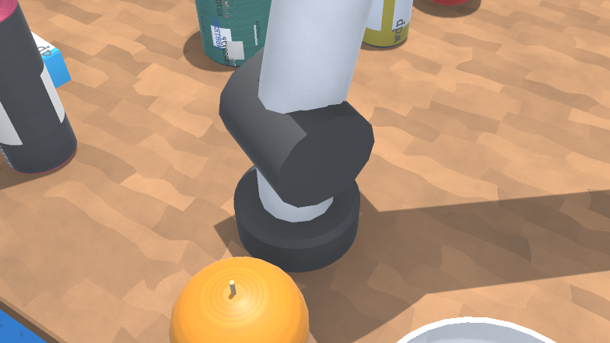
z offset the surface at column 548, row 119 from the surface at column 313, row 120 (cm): 18
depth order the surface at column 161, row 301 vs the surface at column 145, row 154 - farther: surface at column 145, row 154
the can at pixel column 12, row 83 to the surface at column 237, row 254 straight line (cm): 19
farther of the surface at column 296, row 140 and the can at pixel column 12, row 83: can at pixel column 12, row 83
